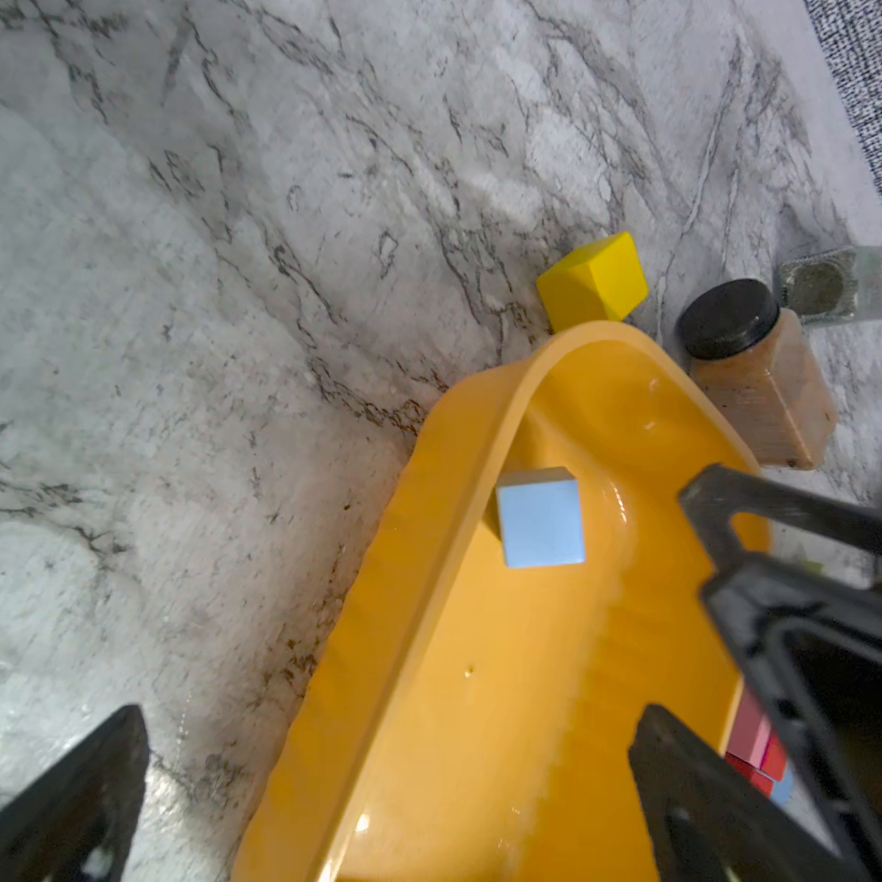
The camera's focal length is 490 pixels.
<question>From the camera's view, to catch the black lid at pixel column 731, row 317 before it topples sideways into the yellow cube at pixel column 594, row 283, put the support on its right or left side?
a) right
b) left</question>
<answer>b</answer>
<question>A box must be placed so both the black lid at pixel column 731, row 317 and the yellow cube at pixel column 594, row 283 are to its right in the image. Which one should it sit just beside, the yellow cube at pixel column 594, row 283 or the black lid at pixel column 731, row 317?
a) the yellow cube
b) the black lid</question>
<answer>a</answer>
